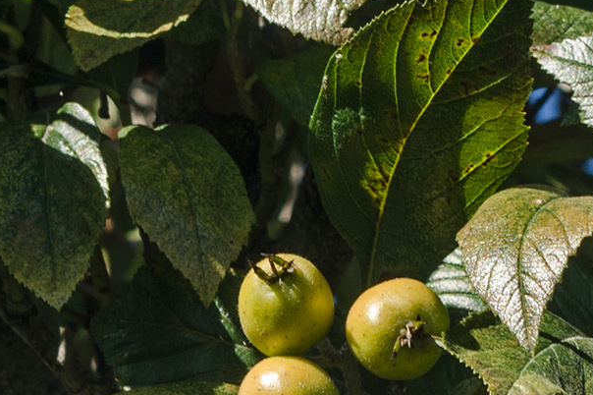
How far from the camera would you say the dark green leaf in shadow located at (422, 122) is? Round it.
35 cm.
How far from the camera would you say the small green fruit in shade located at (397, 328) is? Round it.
34 cm.
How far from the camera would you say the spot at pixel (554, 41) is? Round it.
39 cm.
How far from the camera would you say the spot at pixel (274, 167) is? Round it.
46 cm.
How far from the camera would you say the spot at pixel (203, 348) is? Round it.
40 cm.
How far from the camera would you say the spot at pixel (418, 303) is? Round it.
34 cm.
